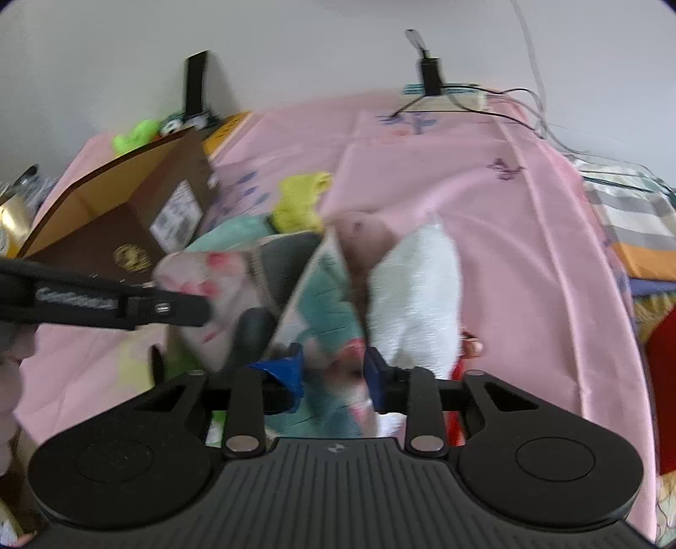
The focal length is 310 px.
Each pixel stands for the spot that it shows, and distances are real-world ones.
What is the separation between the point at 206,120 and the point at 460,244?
0.687 m

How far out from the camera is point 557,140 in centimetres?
55.0

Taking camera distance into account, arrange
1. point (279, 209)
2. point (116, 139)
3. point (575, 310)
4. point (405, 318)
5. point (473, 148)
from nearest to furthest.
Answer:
point (405, 318), point (575, 310), point (279, 209), point (473, 148), point (116, 139)

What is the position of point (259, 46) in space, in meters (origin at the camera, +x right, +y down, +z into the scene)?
(-0.176, -0.509, 0.547)

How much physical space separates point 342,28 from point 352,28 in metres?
0.021

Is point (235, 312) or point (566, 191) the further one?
point (566, 191)

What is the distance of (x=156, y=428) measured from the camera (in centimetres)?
5.4

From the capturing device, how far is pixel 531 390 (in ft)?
0.577

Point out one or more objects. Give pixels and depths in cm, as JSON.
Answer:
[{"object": "fluffy white towel", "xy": [418, 304], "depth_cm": 16.8}, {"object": "teal leaf-print cloth", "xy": [330, 312], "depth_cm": 18.5}]

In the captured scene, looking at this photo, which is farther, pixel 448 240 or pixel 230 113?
pixel 230 113

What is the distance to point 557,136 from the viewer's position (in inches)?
21.85

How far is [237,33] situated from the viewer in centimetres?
52.2

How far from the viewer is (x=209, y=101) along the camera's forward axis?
66.0 centimetres

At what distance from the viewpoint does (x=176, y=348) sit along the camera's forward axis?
6.72 inches

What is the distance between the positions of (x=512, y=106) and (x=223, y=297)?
600mm

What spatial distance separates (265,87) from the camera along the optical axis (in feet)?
2.060

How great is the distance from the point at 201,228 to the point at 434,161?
32.1 cm

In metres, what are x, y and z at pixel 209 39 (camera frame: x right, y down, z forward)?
(-0.299, -0.547, 0.531)
